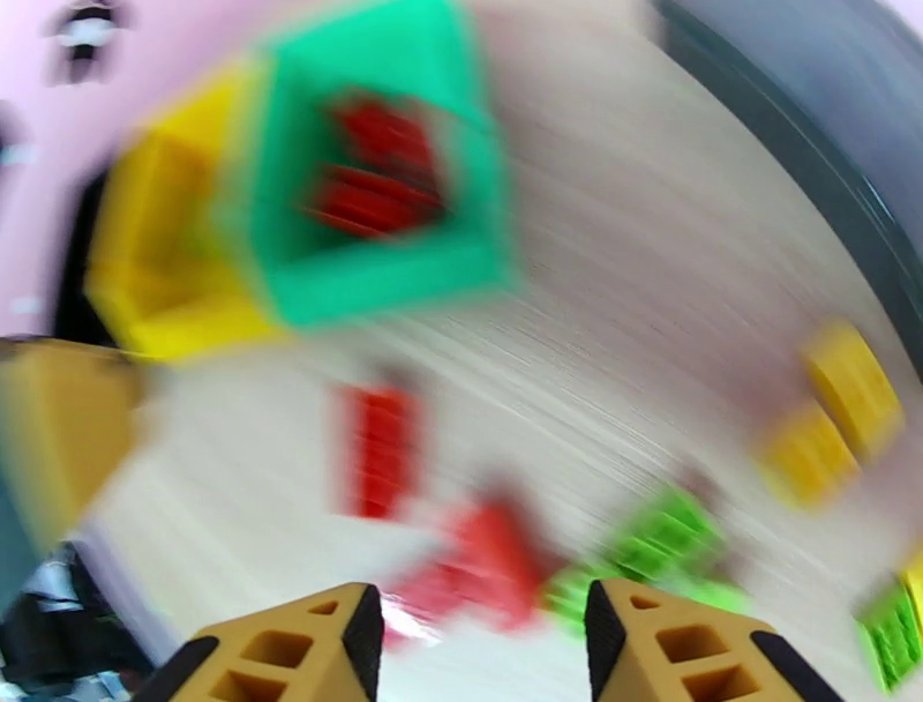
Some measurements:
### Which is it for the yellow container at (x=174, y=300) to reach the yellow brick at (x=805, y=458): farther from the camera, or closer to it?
closer

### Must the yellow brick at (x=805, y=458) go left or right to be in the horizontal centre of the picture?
left

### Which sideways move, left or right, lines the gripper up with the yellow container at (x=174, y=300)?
left

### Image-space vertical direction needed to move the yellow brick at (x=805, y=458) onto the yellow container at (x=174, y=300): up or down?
up

